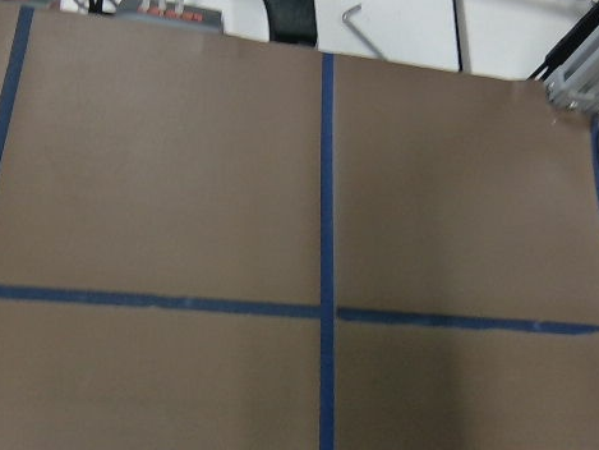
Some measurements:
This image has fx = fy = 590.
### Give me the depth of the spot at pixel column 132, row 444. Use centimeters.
36.9 cm

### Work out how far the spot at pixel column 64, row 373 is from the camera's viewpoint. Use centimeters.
37.9 cm

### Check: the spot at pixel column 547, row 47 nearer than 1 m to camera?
yes

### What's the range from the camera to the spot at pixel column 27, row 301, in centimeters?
39.2 cm

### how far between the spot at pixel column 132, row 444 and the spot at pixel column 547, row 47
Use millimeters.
595 mm

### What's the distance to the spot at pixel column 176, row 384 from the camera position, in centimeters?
38.8 cm

